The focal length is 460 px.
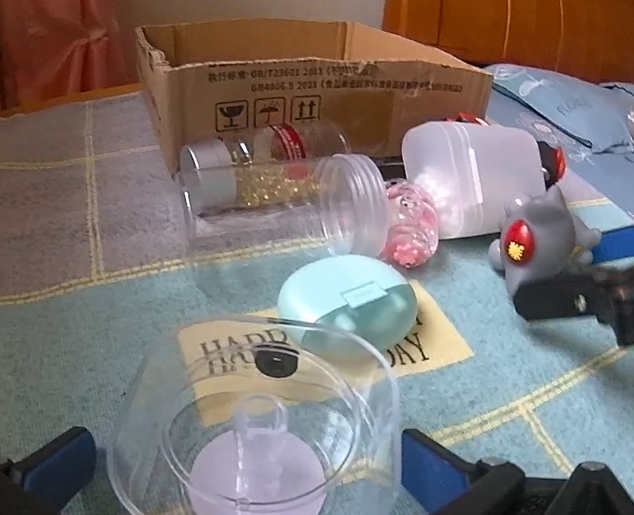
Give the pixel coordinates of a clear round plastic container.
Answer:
(254, 453)

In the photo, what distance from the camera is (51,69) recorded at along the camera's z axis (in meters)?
0.675

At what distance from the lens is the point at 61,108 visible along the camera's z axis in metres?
0.391

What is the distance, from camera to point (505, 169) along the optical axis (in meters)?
0.245

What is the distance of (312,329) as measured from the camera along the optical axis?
166mm

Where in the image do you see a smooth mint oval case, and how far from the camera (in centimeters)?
(344,311), 17.2 centimeters

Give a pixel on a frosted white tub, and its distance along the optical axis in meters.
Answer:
(474,175), 0.235 meters

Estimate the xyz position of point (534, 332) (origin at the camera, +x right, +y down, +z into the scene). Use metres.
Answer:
(0.110, 0.033, 0.211)

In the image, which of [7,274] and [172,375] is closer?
[172,375]

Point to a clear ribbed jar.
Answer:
[282, 212]

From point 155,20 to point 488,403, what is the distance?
112.0 cm

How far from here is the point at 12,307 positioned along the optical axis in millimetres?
177

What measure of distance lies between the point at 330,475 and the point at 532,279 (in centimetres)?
12.5

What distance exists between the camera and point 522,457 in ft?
0.497

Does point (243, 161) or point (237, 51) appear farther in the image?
point (237, 51)

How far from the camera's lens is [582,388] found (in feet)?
0.602

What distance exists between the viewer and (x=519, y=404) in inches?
6.79

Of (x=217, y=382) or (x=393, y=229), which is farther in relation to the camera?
(x=393, y=229)

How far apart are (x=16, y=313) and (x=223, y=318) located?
0.316 ft

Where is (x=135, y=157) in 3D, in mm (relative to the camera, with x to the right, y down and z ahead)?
(-127, -75, 307)

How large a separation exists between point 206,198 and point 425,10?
1.059 metres
